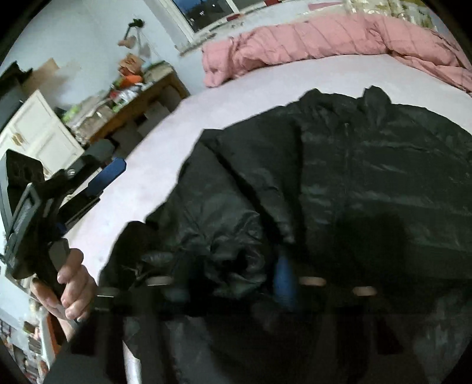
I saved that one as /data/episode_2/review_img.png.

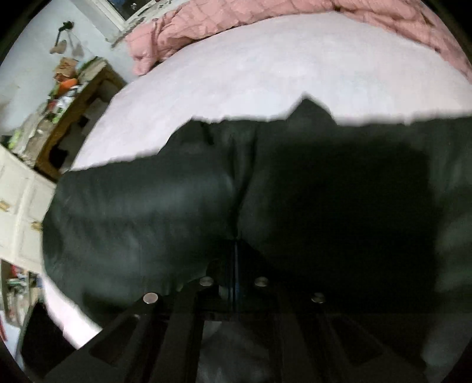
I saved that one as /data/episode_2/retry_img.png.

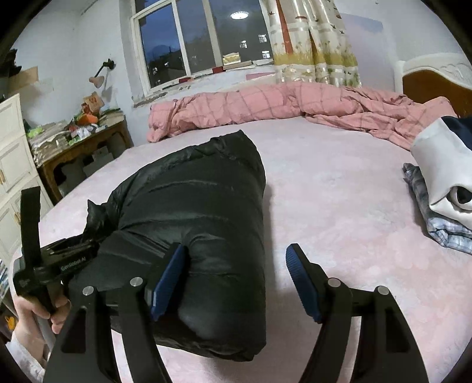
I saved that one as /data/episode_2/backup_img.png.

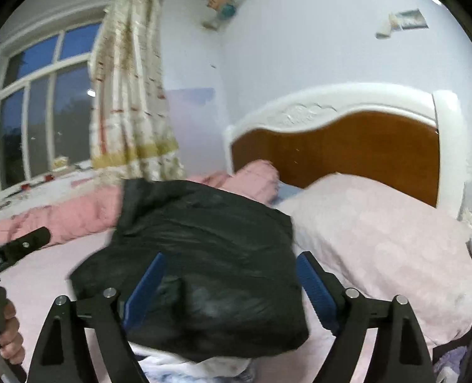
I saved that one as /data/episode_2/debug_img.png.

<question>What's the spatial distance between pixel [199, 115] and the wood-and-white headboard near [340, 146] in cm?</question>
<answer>104.8 cm</answer>
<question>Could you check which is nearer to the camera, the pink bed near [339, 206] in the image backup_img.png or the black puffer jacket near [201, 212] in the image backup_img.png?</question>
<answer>the black puffer jacket</answer>
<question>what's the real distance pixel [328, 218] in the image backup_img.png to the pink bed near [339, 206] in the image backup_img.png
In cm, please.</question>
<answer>3.8 cm</answer>
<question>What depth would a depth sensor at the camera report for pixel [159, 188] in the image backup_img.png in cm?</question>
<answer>15.9 cm</answer>
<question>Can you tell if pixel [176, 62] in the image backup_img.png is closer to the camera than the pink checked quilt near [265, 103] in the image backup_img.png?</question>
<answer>no</answer>
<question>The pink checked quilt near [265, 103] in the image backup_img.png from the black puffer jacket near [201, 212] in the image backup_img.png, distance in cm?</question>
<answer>90.3 cm</answer>
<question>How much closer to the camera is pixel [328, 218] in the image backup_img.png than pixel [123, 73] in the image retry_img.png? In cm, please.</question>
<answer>72.8 cm</answer>
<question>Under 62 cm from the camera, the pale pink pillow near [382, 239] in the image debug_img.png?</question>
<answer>yes</answer>
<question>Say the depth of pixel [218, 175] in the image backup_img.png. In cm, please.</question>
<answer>16.4 cm</answer>
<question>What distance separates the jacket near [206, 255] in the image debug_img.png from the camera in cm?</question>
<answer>17.1 cm</answer>
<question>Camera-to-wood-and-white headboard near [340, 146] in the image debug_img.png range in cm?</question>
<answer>66.5 cm</answer>
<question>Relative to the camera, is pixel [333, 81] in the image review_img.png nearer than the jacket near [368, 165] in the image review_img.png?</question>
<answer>no</answer>
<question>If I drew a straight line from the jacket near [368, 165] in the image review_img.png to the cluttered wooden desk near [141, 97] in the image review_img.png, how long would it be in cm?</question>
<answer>141.2 cm</answer>
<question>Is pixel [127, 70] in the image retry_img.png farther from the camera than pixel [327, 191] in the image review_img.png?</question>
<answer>yes</answer>
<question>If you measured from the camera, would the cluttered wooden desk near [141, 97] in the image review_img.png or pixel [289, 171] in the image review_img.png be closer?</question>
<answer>pixel [289, 171] in the image review_img.png</answer>
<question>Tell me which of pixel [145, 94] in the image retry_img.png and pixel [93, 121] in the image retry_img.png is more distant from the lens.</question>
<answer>pixel [93, 121] in the image retry_img.png</answer>
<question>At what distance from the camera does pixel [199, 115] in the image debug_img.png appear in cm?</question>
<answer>136.0 cm</answer>
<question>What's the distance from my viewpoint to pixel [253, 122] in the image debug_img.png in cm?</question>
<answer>113.1 cm</answer>
